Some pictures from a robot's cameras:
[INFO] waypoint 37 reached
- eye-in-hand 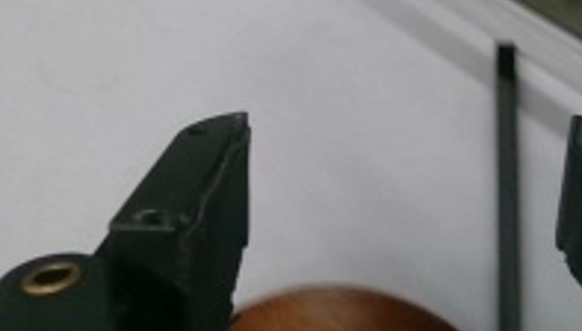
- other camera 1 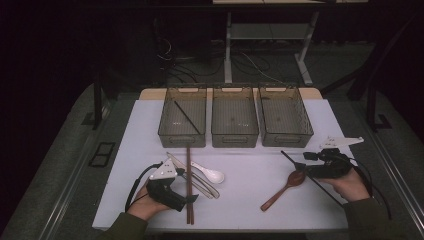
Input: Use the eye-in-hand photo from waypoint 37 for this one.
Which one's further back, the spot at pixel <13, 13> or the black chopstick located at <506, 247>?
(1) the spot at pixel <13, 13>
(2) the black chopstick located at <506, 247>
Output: 1
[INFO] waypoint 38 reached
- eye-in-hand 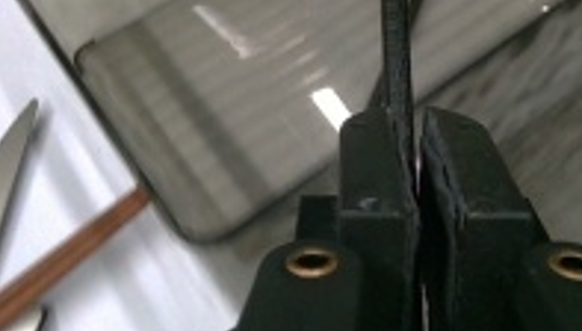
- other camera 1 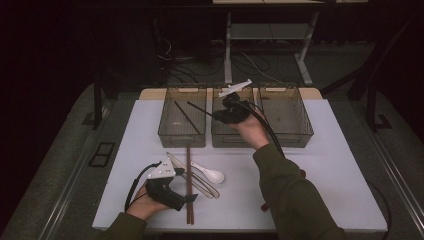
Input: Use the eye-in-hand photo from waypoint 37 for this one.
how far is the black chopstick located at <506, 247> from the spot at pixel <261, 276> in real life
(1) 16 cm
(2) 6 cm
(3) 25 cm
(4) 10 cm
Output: 2
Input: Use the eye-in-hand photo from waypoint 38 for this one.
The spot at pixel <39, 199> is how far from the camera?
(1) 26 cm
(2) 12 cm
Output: 1
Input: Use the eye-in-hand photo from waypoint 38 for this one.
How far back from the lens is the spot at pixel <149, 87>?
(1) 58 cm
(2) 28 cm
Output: 2
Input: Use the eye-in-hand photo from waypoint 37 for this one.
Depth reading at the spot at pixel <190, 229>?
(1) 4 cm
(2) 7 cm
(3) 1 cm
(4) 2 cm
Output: 2
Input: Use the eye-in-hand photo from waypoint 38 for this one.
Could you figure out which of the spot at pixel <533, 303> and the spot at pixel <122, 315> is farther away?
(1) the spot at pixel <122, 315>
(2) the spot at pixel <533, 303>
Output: 1
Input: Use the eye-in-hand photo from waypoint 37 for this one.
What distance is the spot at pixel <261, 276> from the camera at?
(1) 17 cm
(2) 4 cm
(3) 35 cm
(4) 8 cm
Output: 1
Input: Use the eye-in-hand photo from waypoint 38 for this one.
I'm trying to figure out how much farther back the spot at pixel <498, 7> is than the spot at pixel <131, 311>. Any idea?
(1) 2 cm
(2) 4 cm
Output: 2
